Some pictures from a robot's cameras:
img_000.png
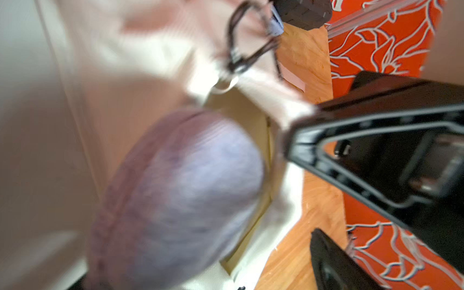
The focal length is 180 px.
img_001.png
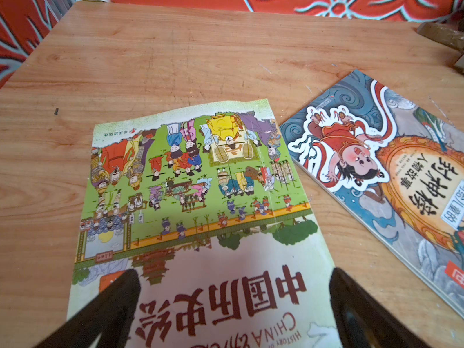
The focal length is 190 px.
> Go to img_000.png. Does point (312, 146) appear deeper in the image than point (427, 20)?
No
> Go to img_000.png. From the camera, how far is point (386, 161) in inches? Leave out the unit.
3.9
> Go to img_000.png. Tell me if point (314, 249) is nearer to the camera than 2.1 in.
No
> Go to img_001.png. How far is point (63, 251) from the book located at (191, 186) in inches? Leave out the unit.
4.2
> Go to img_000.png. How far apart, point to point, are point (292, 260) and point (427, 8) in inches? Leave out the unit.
30.9
